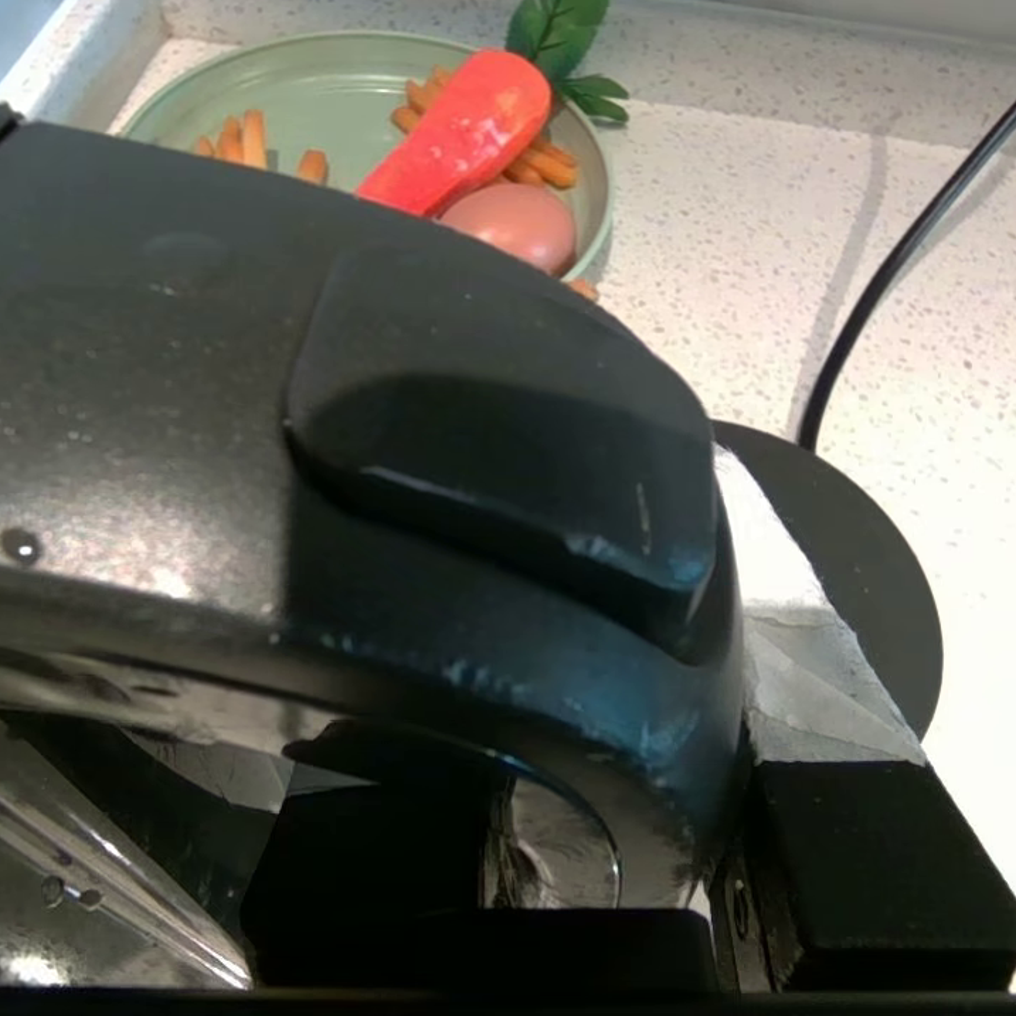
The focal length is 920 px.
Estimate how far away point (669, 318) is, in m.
0.36
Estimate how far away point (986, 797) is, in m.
0.27
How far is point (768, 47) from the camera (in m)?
0.42
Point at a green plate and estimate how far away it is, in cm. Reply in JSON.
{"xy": [320, 82], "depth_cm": 39.6}
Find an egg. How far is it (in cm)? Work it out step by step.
Position in the image: (516, 217)
Opposite edges: (467, 194), (574, 243)
Size in the image = sqrt((574 - 467)^2 + (243 - 194)^2) = 118 px
Actual size: about 4.4 cm
Depth = focal length * actual size / size in the image = 920 * 4.4 / 118 = 34.3 cm
